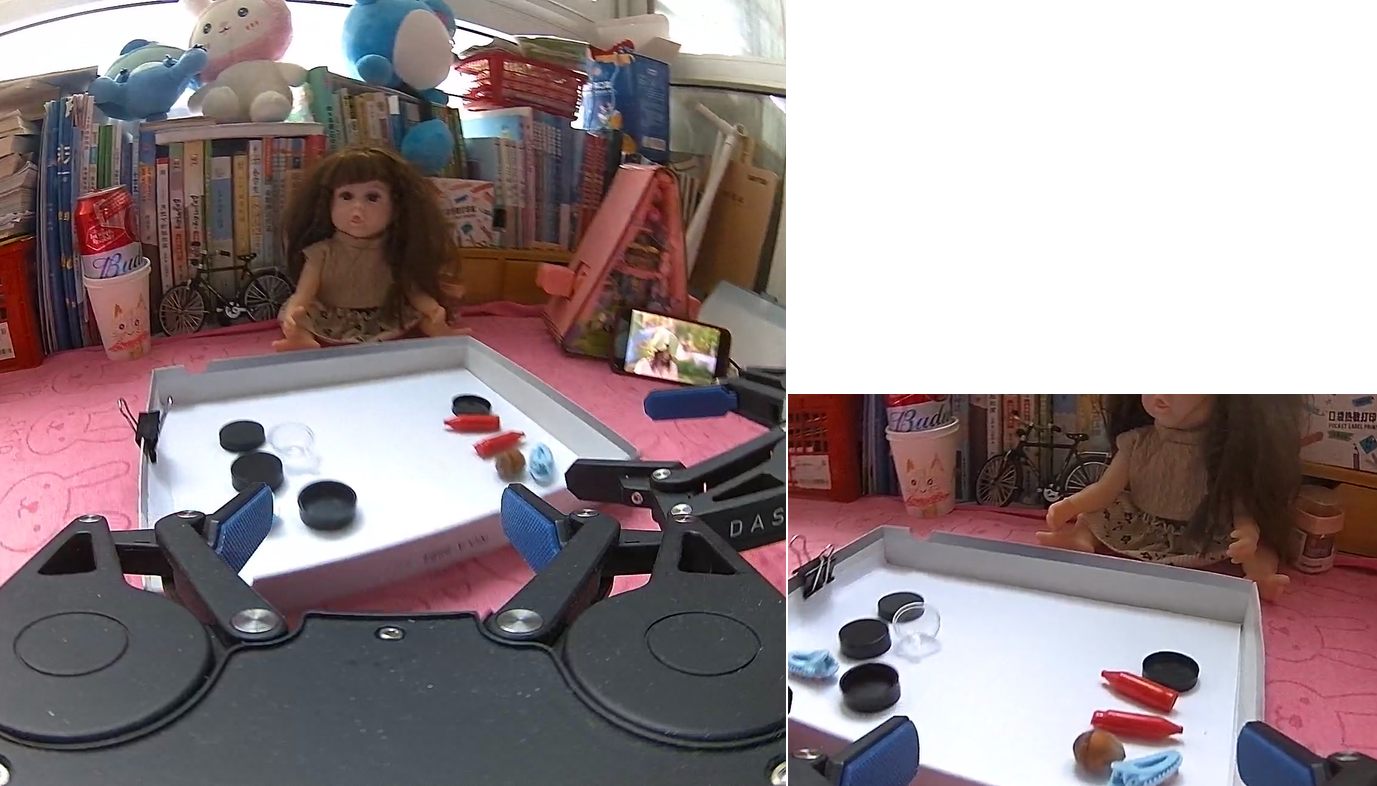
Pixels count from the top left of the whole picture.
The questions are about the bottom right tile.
1. What's the range from the camera to the brown nut located at 1099,749 in metres? Number only.
0.236
2. gripper aperture needed for the brown nut located at 1099,749 in metres? Number only.
0.023
